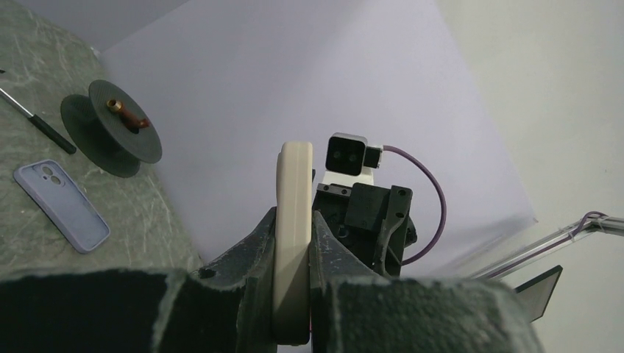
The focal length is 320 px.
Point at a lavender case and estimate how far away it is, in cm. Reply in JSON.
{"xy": [42, 178], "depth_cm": 47.4}
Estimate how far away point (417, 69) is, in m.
0.86
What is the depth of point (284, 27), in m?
0.85
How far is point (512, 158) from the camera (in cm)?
90.4
